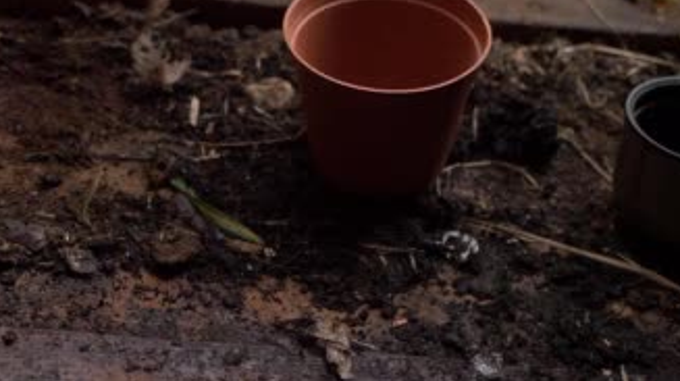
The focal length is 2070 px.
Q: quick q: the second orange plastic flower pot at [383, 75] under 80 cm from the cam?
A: no
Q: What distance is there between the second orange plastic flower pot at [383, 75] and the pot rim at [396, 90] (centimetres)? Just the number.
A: 6.0
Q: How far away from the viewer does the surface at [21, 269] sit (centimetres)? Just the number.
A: 103.1
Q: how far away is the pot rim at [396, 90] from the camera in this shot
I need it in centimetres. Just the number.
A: 106.0
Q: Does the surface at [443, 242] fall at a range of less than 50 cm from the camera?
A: no
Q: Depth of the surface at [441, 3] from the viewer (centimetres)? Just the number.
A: 109.4
